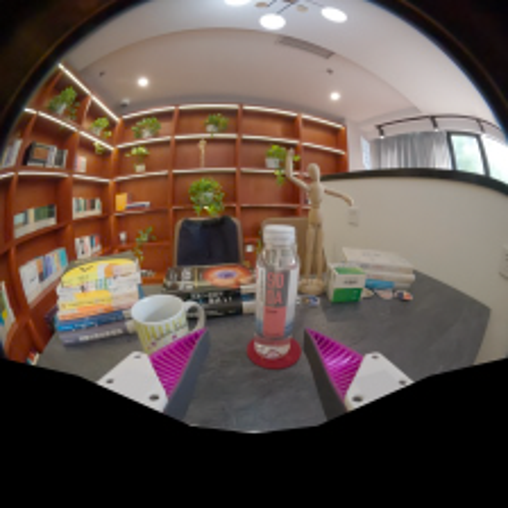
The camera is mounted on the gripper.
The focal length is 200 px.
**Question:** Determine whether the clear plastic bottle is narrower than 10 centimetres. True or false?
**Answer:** True

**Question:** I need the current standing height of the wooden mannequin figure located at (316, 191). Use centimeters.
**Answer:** 31.7

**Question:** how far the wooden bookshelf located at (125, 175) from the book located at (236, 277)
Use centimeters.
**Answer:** 238.6

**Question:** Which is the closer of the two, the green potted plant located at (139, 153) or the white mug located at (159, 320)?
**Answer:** white mug

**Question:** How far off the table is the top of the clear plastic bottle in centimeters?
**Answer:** 19.4

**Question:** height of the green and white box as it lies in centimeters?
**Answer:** 7.8

